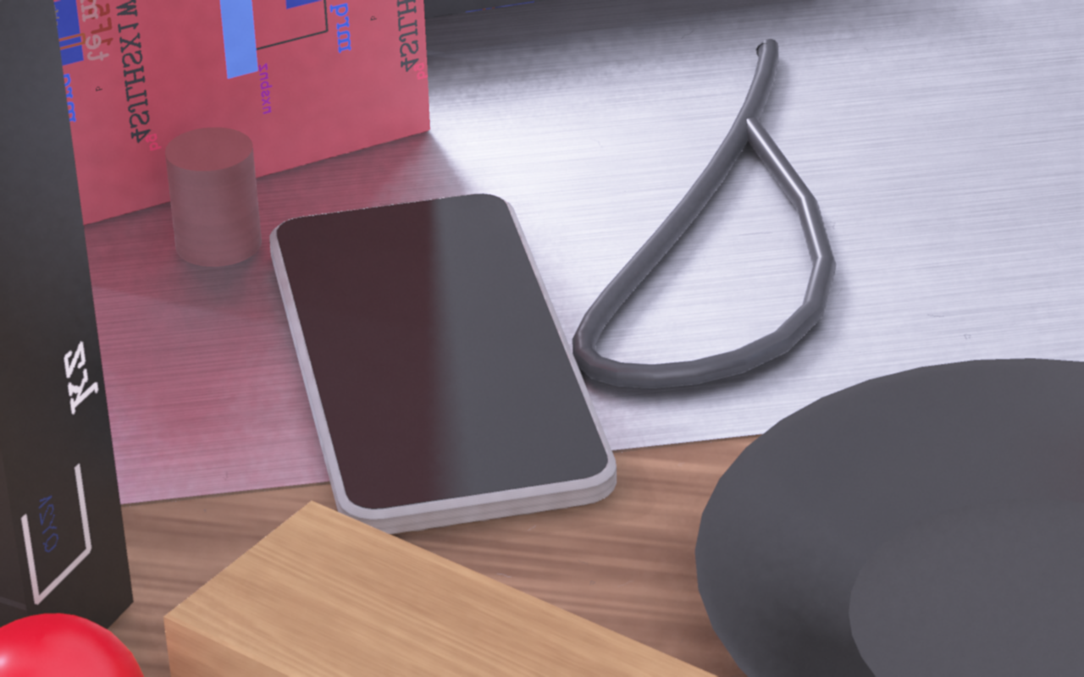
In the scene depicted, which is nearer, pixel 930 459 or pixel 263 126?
pixel 930 459

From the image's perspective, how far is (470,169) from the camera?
34.49 inches

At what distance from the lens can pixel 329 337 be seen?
788mm

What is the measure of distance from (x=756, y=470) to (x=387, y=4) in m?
0.222

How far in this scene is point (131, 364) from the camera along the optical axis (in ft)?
2.606

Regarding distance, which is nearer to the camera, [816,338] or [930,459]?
[930,459]

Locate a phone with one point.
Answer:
[437,366]

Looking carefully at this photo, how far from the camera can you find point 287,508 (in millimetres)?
740

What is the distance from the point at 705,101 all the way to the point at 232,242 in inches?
6.46

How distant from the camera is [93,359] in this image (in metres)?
0.665

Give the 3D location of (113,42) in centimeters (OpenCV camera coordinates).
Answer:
(-12.1, -8.4, 82.9)

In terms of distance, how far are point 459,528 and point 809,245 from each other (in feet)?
0.505

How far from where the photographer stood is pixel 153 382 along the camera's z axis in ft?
2.582

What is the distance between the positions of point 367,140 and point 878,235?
0.521 ft

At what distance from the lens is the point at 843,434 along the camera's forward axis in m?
0.731

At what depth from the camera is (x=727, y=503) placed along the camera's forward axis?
2.305ft

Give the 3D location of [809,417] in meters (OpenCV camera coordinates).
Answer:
(0.066, 0.020, 0.731)

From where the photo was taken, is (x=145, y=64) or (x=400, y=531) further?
(x=145, y=64)
